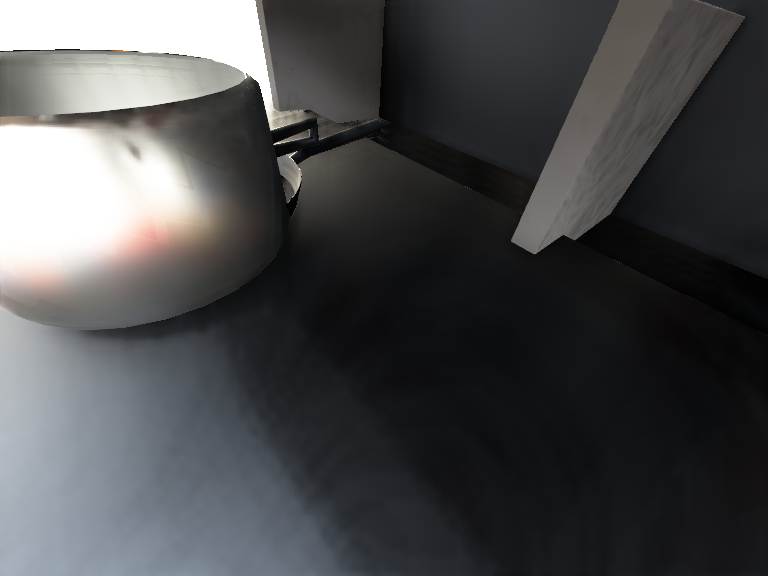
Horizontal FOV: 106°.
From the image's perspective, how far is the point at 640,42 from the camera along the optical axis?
25.5cm

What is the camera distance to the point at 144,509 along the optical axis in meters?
0.184

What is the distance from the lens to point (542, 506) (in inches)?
7.86

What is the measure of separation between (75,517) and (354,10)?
3.633ft

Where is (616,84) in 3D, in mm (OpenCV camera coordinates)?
(222, -195, 277)

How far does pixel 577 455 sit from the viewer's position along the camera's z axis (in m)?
0.225

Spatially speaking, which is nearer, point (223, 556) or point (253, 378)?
point (223, 556)

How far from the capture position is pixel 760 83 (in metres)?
0.425

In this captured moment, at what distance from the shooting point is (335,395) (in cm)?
24.6

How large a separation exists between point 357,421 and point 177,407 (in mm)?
143

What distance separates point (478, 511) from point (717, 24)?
593 mm

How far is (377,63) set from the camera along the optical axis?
929 millimetres

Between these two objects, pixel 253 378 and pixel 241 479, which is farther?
pixel 253 378

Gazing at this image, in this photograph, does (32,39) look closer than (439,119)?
No

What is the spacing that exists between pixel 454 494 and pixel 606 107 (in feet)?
1.239

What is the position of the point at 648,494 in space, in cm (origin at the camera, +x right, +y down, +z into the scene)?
(19.1, 14.9, 20.9)

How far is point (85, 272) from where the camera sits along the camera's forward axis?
208 millimetres

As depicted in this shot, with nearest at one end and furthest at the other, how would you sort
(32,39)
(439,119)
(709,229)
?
(709,229), (439,119), (32,39)

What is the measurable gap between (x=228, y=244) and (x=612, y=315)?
41.8cm

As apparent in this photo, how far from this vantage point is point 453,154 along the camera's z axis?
826 mm

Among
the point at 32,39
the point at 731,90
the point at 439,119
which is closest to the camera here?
the point at 731,90

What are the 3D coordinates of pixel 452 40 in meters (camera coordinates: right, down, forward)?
(0.174, -0.630, 0.737)

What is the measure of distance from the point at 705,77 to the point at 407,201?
0.508m
